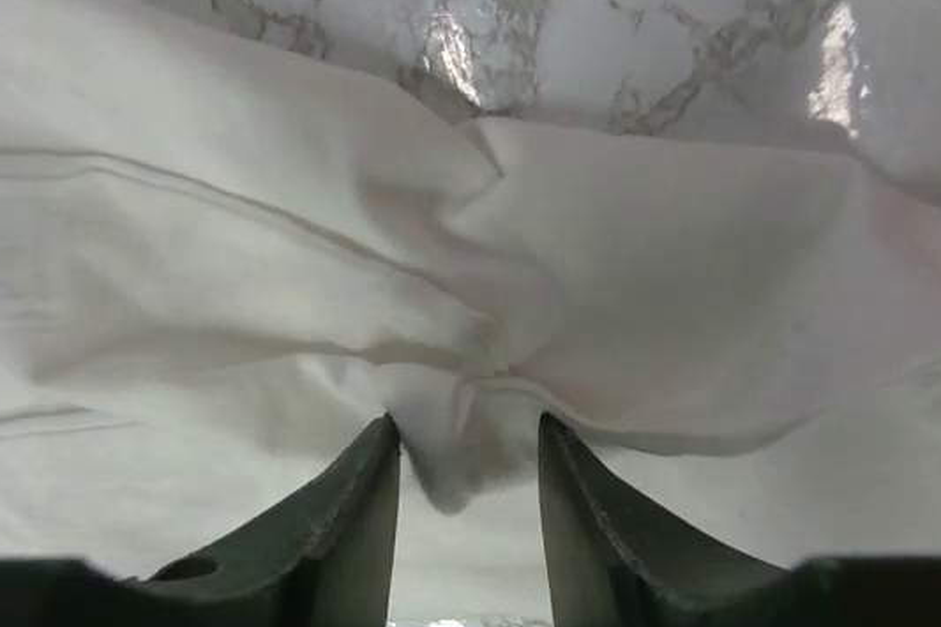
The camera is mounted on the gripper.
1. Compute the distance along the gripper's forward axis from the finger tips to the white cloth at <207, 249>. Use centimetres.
Roughly 3.8 cm.
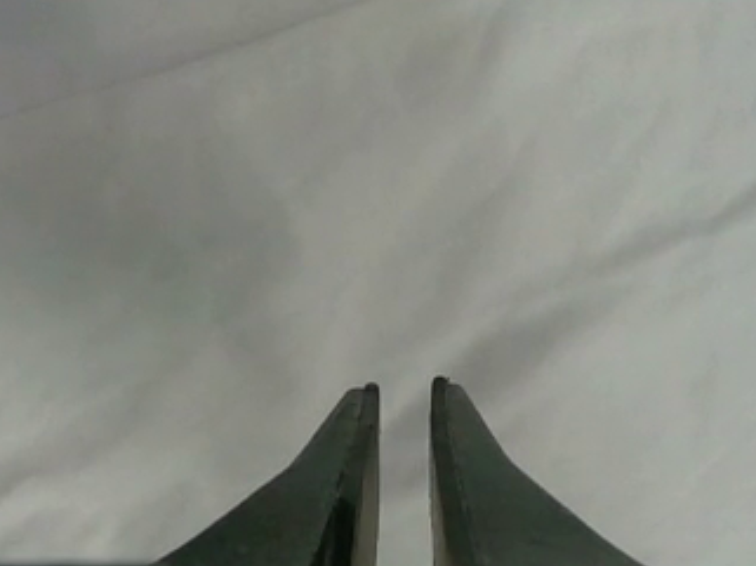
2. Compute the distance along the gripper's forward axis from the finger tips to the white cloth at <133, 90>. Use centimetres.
Roughly 5.0 cm.
